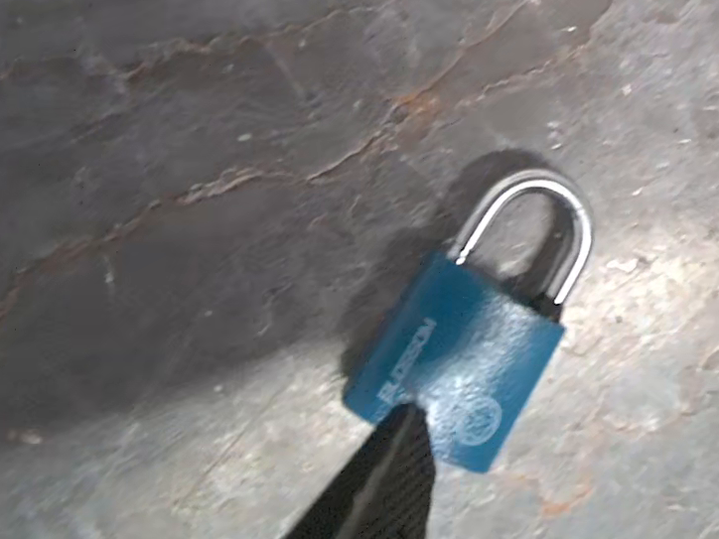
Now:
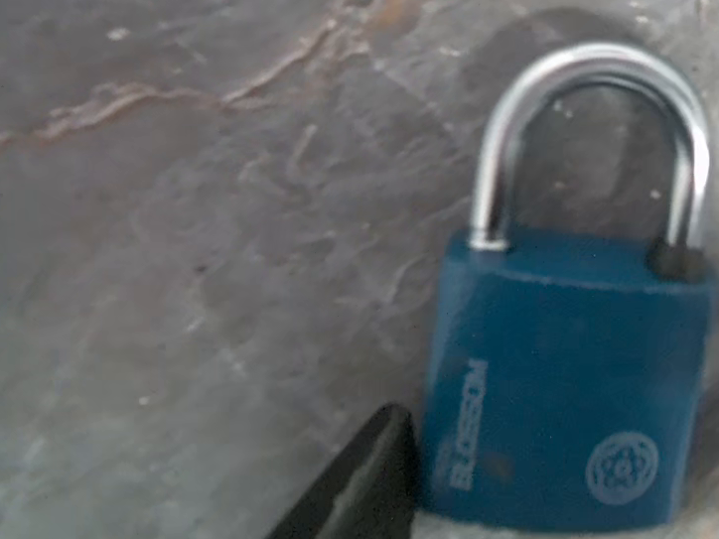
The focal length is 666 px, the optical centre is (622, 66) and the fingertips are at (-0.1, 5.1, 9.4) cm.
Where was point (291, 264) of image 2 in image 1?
[334, 285]
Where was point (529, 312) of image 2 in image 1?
[472, 290]
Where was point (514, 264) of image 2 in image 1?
[466, 268]
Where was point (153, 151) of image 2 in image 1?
[254, 212]
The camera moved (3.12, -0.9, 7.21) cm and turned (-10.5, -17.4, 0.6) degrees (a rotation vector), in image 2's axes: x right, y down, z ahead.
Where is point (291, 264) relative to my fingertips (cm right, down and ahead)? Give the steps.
Same point in image 1: (334, 285)
Lens distortion: small
Corrected for the turn = (334, 285) rotated by (10.5, 17.4, -0.6) degrees = (561, 146)
Disparity in x = 561 - 291 = 270 px
Pixels from centre = 561 - 622 = -61 px
Depth = (focal length * move right - pixels from centre * move ahead) / disparity = (666 * 3.12 - (-61) * 7.21) / 270 = (2077.92 - (-439.81)) / 270 = 2517.73 / 270 = 9.3 cm
Right of the camera: about -4.7 cm
Down from the camera: about 2.6 cm
From the fingertips = (right, down, depth) - fingertips = (-4.7, 2.6, 9.3) - (-0.1, 5.1, 9.4) = (-4.6, -2.5, -0.1) cm
Would closing now pinch that exact spot? no
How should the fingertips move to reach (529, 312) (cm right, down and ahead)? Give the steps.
Same point in image 1: (472, 290)
Lens distortion: small
Corrected for the turn = (472, 290) rotated by (10.5, 17.4, -0.6) degrees = (681, 157)
Disparity in y = 157 - 312 = -155 px
Pixels from centre = 157 - 66 = 91 px
Depth = (focal length * move down - pixels from centre * move ahead) / disparity = (666 * (-0.9) - 91 * 7.21) / (-155) = (-599.4 - 656.11) / (-155) = -1255.51 / (-155) = 8.1 cm
Right of the camera: about -1.1 cm
Down from the camera: about 2.8 cm
From the fingertips = (right, down, depth) - fingertips = (-1.1, 2.8, 8.1) - (-0.1, 5.1, 9.4) = (-1.0, -2.3, -1.3) cm
Would closing now pinch that exact spot? no
